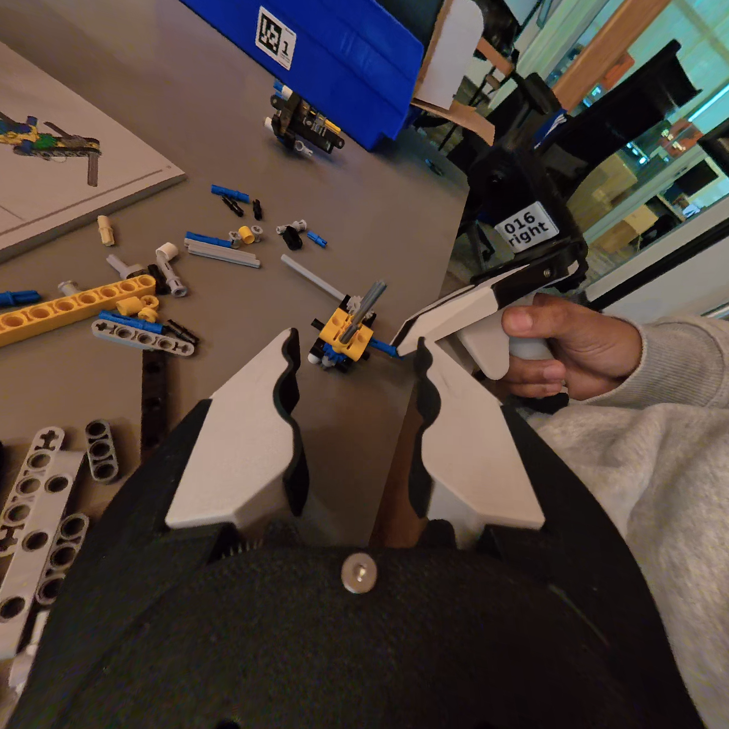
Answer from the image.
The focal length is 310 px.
**Question:** The spot at <471, 223> or the spot at <628, 609>: which one is farther away from the camera?
**Answer:** The spot at <471, 223>

**Question:** Estimate the camera's range to the spot at <670, 70>.
**Answer:** About 1.041m

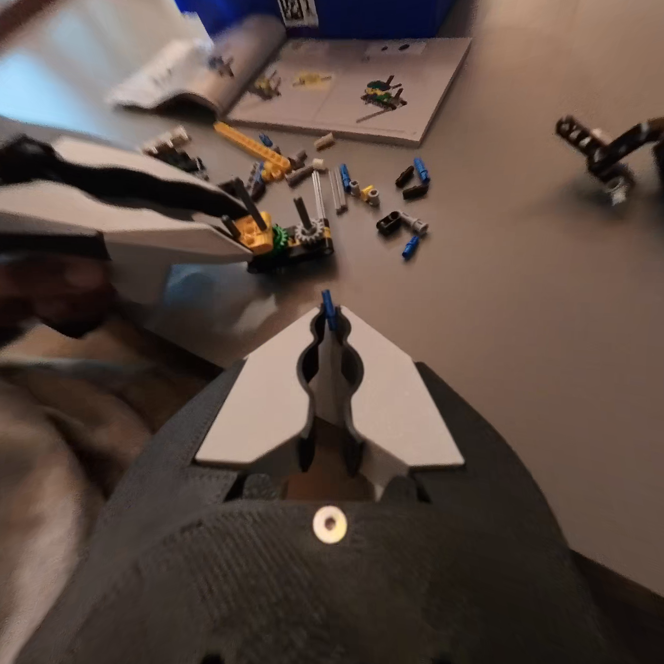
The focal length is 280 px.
**Question:** The spot at <224, 120> or the spot at <639, 485>: which one is farther away from the camera?
**Answer:** The spot at <224, 120>

**Question:** Estimate the camera's range to the spot at <501, 469>.
**Answer:** About 0.062m

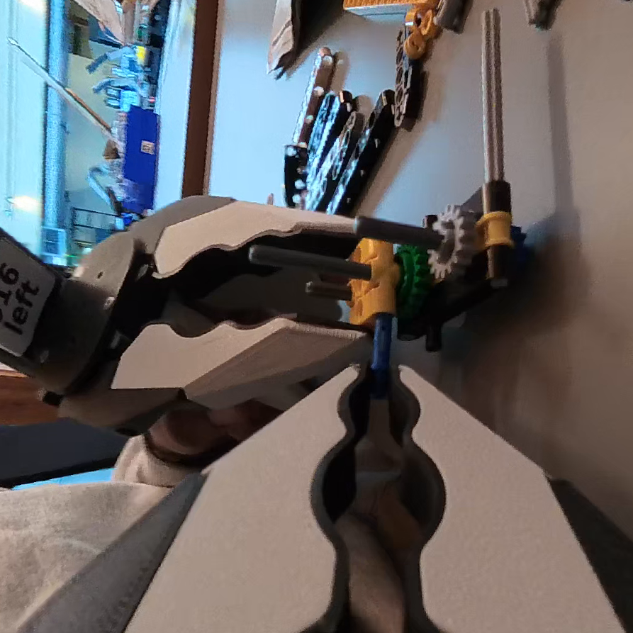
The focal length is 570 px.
**Question:** The spot at <567, 193> or the spot at <8, 573>: which one is farther away from the camera?
**Answer:** The spot at <8, 573>

**Question:** Estimate the camera's range to the spot at <320, 247>.
**Answer:** About 0.182m

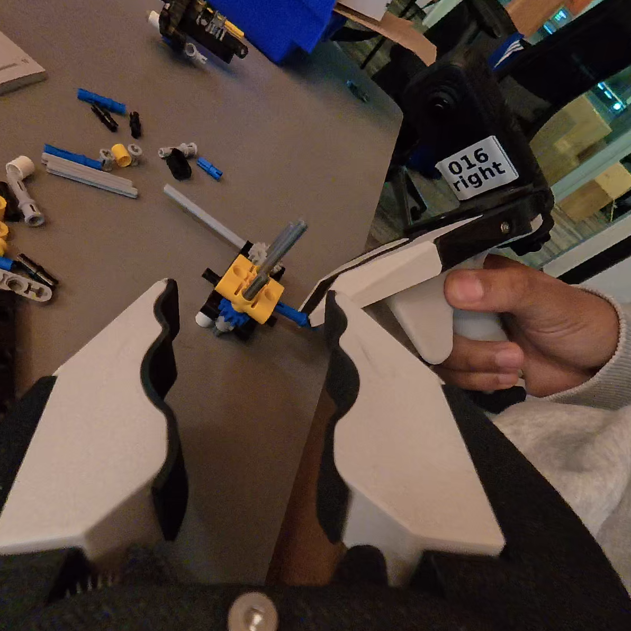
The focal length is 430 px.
**Question:** The spot at <126, 475> or the spot at <276, 418>: which one is farther away from the camera?
**Answer:** The spot at <276, 418>

**Question:** Estimate the camera's range to the spot at <556, 43>.
**Answer:** About 1.405m

